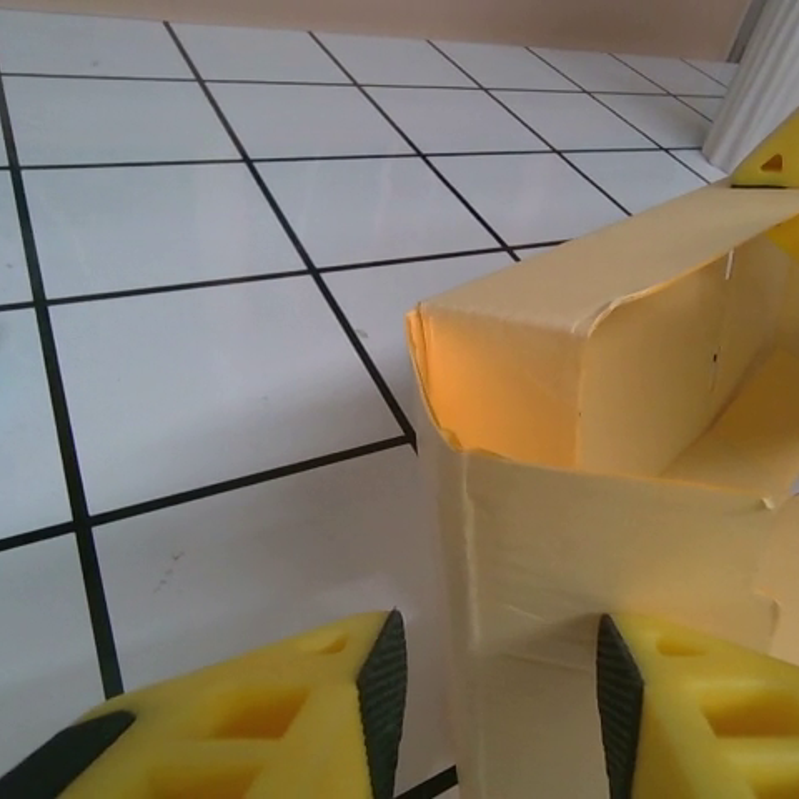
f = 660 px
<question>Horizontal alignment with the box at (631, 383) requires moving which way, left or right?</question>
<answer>right</answer>
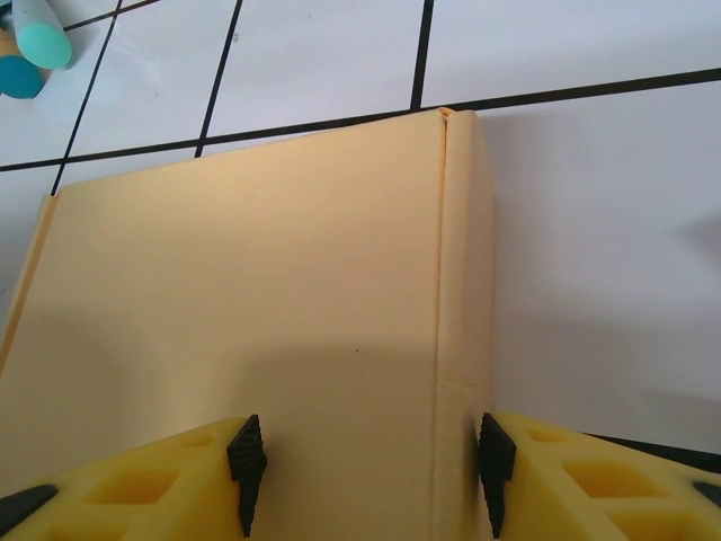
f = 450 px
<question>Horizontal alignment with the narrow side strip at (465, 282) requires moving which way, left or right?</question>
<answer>right</answer>
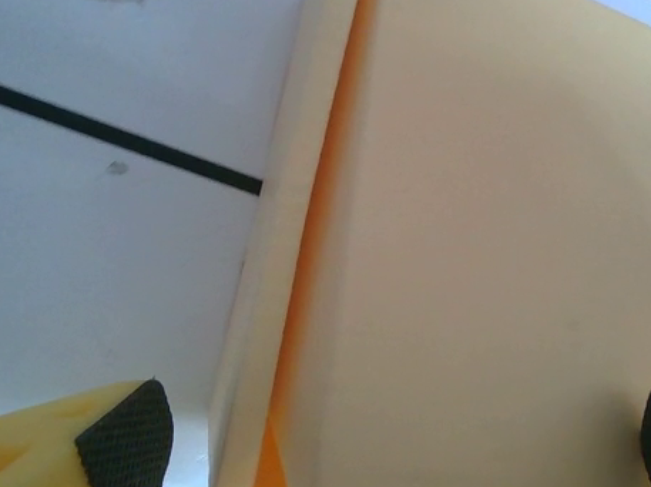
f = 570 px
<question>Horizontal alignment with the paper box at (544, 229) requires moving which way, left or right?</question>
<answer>right</answer>
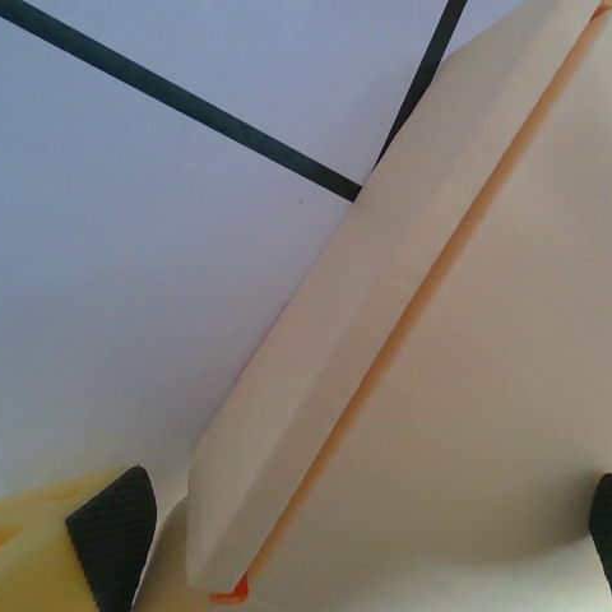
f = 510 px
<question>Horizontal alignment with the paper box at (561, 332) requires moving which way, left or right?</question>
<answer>right</answer>
